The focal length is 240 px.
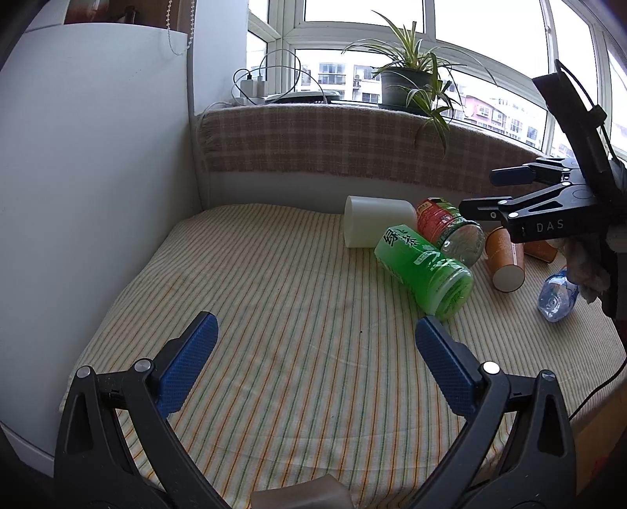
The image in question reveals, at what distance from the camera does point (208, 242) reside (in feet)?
1.122

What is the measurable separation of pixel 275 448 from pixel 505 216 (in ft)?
0.754

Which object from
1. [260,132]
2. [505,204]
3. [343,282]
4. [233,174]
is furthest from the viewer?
[233,174]

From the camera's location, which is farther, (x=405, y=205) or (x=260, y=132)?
(x=260, y=132)

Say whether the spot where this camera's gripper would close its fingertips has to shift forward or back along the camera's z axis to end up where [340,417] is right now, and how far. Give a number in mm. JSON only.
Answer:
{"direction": "forward", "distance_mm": 22}

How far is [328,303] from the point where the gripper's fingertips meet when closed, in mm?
130

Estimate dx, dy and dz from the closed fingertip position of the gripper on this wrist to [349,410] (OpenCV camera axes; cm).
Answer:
(2.8, 9.3, 2.7)

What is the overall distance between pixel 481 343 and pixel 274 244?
30.0 cm

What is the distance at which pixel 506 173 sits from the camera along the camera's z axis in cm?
18.6

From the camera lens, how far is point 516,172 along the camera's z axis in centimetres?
17.6

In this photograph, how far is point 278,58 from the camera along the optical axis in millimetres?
856

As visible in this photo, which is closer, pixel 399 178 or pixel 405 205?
pixel 405 205

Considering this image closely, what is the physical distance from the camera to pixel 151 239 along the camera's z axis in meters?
0.350

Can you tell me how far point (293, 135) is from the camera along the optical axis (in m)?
0.409

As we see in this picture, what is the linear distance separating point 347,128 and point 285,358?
1.240ft

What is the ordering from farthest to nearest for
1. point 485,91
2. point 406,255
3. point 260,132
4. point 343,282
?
1. point 485,91
2. point 260,132
3. point 343,282
4. point 406,255

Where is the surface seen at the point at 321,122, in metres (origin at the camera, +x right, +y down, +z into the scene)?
(0.012, -0.227, 0.392)

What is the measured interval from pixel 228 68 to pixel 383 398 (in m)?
0.730

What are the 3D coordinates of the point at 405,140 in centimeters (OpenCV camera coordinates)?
(16.5, -19.8, 38.8)

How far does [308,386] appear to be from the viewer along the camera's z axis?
0.175m

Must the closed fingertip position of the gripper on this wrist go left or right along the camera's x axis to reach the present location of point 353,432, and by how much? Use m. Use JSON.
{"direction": "right", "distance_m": 0.030}

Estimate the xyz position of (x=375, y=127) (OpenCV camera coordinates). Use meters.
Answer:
(0.109, -0.218, 0.384)

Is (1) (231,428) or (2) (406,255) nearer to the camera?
(1) (231,428)

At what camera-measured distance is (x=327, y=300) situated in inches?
10.27

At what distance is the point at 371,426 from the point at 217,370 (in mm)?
136

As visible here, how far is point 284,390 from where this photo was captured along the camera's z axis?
0.171m

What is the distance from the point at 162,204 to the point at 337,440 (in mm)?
440
